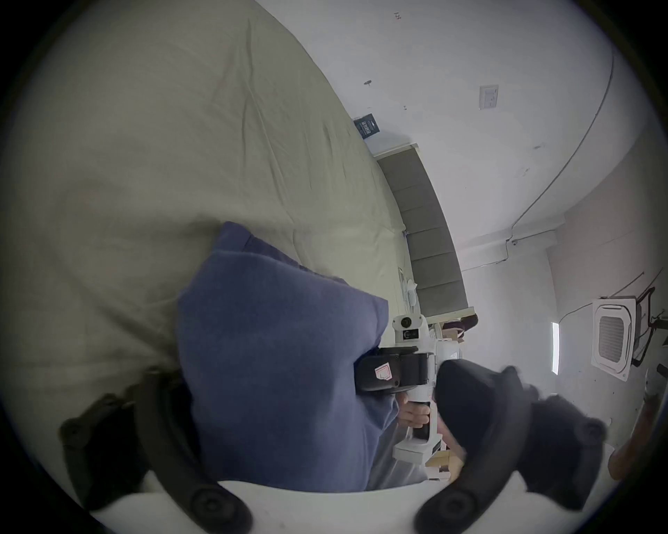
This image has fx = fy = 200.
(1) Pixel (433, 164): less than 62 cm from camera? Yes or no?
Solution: No
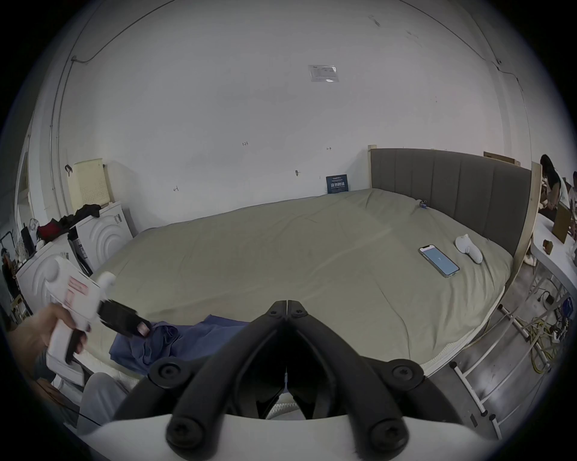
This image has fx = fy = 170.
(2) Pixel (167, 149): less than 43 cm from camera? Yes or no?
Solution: No
